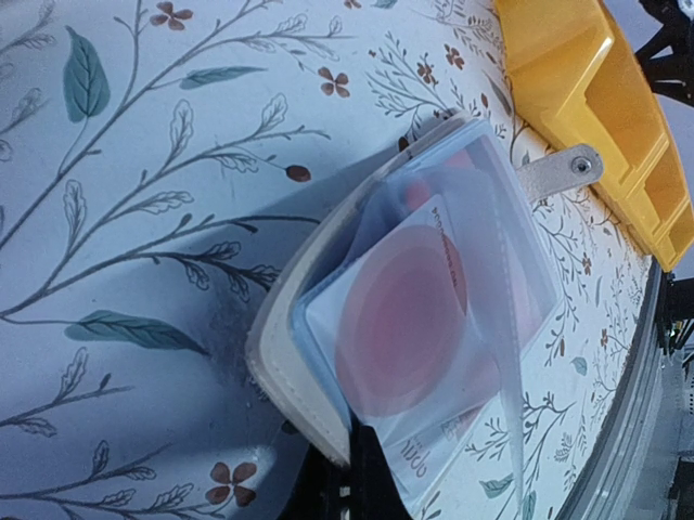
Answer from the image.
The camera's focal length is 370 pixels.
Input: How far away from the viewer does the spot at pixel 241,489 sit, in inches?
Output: 3.2 in
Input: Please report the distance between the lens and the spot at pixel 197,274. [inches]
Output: 3.5 in
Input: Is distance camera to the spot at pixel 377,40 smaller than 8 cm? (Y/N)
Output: N
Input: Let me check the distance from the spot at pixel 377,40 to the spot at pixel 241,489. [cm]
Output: 17.3 cm
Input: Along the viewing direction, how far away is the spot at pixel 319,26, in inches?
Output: 5.0 in
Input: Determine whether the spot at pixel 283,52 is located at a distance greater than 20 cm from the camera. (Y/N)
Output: N
